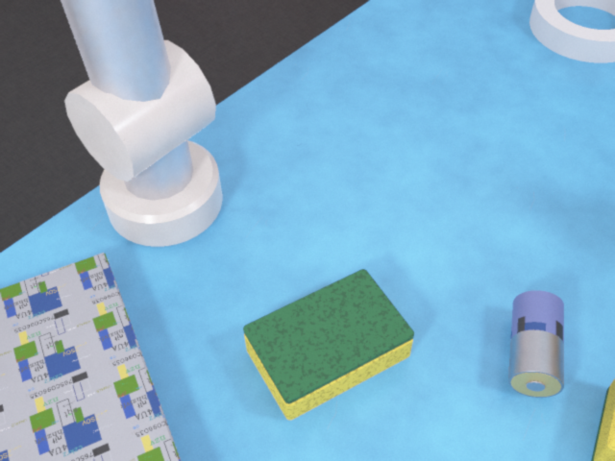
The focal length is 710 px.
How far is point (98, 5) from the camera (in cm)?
39.8
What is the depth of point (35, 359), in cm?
44.6
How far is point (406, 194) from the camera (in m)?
0.564
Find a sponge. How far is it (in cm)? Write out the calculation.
Location: (328, 343)
Opposite edges: (261, 376), (393, 305)
Span in the image = √((393 − 261)² + (376 − 305)²) = 150 px
Real span ≈ 9.7 cm
Distance from the camera = focal length × real span ÷ span in the image = 710 × 9.7 ÷ 150 = 45.9 cm
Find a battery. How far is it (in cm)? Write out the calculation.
Location: (537, 345)
Opposite edges: (536, 290), (536, 397)
Span in the image = 397 − 290 = 107 px
Real span ≈ 6.8 cm
Distance from the camera = focal length × real span ÷ span in the image = 710 × 6.8 ÷ 107 = 45.1 cm
